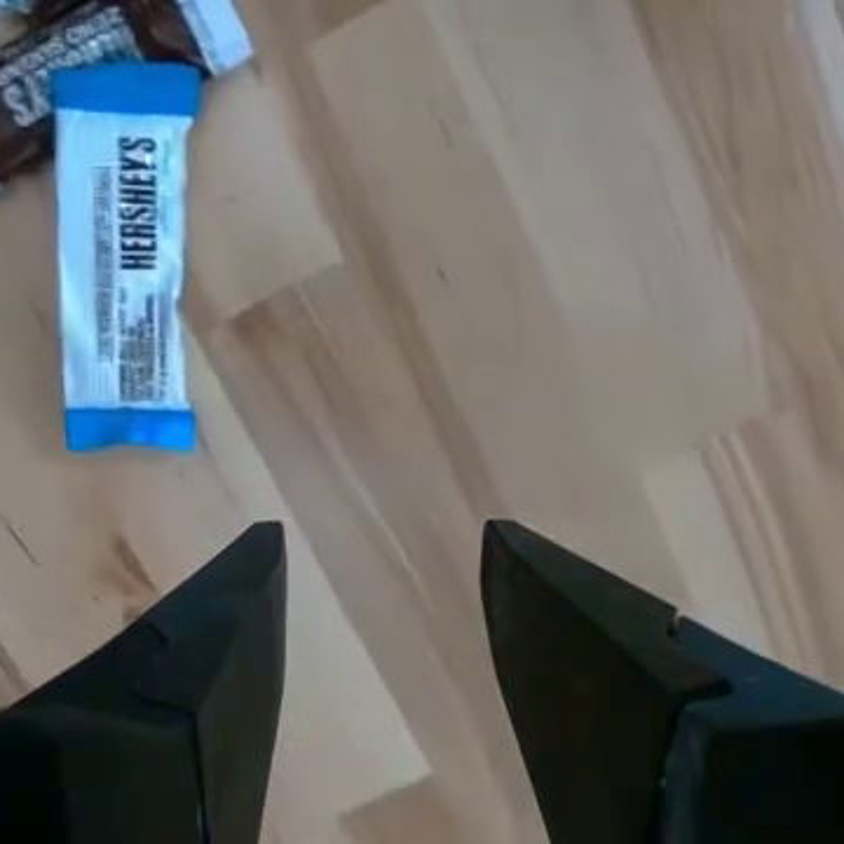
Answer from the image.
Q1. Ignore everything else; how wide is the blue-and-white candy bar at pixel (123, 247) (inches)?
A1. 1.1in

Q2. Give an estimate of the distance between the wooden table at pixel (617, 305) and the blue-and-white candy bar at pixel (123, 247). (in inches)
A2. 4.9in

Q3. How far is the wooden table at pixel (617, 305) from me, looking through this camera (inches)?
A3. 7.7in

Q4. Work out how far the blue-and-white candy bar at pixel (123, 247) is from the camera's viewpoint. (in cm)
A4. 18.0cm

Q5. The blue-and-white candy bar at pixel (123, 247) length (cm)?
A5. 9.1cm

